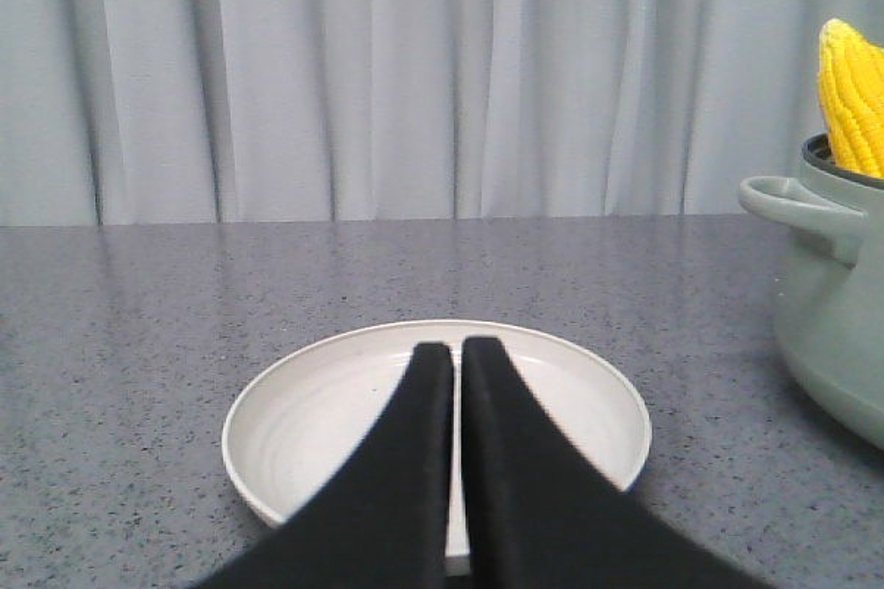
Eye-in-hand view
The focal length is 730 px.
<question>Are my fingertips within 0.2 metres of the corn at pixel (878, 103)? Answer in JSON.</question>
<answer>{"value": false}</answer>
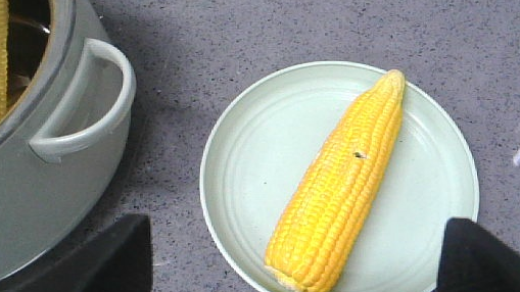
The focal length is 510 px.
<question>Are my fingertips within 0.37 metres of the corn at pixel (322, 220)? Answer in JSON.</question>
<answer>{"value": true}</answer>
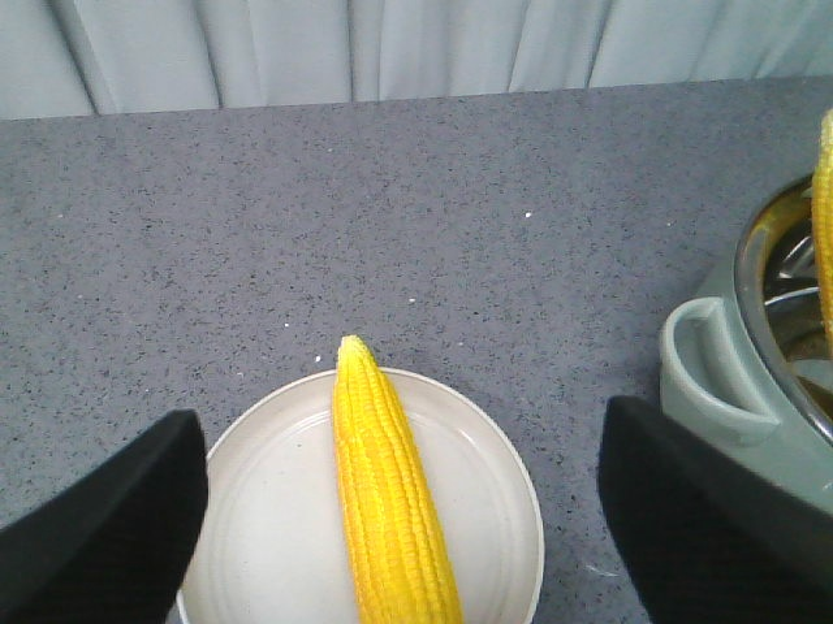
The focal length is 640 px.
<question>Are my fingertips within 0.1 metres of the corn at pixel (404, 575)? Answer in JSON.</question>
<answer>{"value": false}</answer>
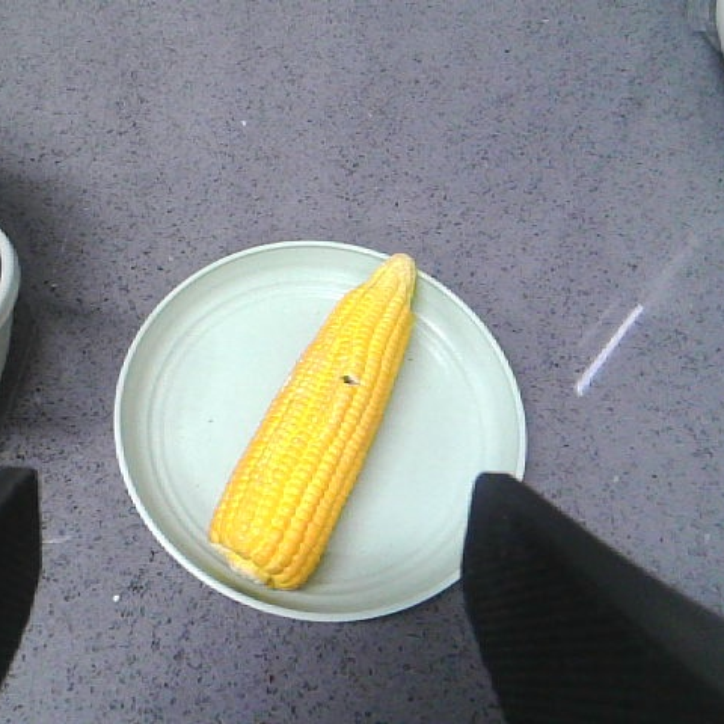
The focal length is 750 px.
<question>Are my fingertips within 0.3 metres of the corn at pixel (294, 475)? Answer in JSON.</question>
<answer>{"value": true}</answer>
